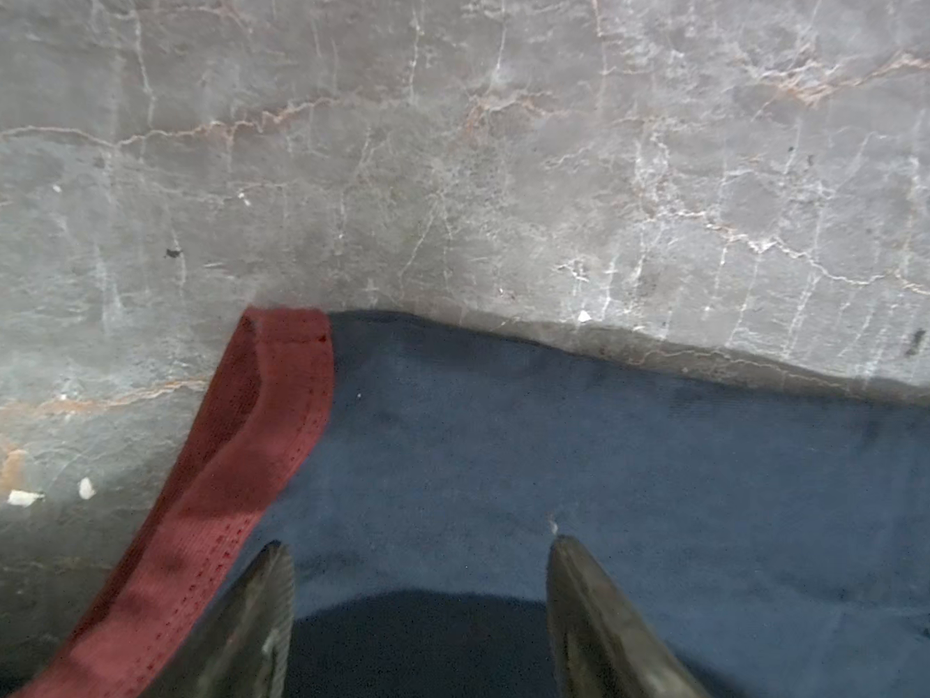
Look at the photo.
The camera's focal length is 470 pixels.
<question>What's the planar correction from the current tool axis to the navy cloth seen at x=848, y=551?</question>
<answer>0.140 m to the right, 0.045 m down</answer>
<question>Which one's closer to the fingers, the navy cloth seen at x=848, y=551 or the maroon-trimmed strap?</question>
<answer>the maroon-trimmed strap</answer>
